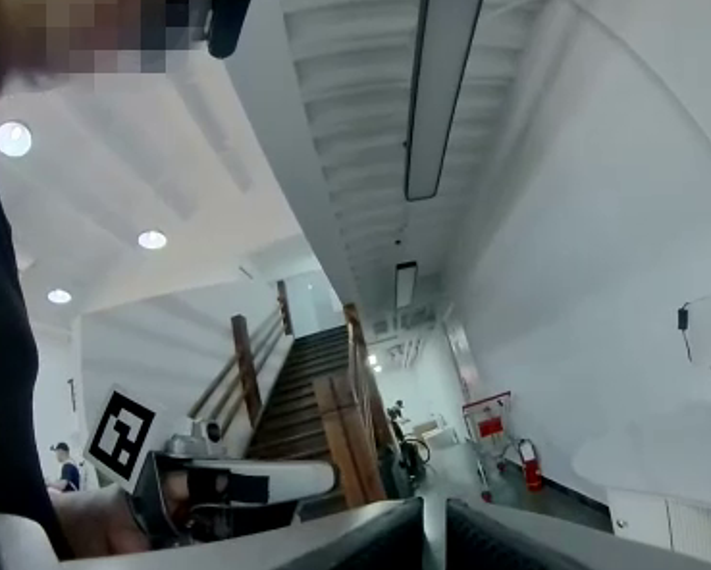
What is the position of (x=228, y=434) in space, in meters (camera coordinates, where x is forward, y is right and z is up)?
(2.798, -1.406, -1.458)

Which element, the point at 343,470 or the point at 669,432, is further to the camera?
the point at 343,470

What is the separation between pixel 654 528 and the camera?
295 mm

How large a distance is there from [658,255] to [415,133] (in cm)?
118.4

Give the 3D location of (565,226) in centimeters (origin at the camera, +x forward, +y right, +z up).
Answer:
(127.2, 103.9, 36.3)

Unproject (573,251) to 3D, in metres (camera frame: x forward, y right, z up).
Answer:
(1.240, 1.075, 0.232)

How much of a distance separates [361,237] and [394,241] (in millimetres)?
384

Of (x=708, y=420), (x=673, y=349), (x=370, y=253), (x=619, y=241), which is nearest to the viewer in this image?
(x=708, y=420)

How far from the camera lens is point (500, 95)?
1.576 meters

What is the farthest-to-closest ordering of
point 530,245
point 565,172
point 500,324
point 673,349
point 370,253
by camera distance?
point 370,253 > point 500,324 > point 530,245 > point 565,172 > point 673,349

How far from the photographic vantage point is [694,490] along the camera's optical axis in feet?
0.693

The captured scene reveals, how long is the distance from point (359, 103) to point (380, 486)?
193.4cm

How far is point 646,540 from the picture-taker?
302 mm

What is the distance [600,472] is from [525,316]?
156.3cm

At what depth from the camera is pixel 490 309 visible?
8.471 feet

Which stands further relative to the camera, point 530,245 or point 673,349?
point 530,245

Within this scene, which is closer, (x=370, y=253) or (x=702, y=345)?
(x=702, y=345)

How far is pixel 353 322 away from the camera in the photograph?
3.694 metres

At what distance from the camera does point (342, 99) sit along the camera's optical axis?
1549 mm

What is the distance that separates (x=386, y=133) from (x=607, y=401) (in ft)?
6.633

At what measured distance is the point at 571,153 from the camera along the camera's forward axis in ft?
3.665

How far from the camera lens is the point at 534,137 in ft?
4.544

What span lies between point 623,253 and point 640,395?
0.647 m
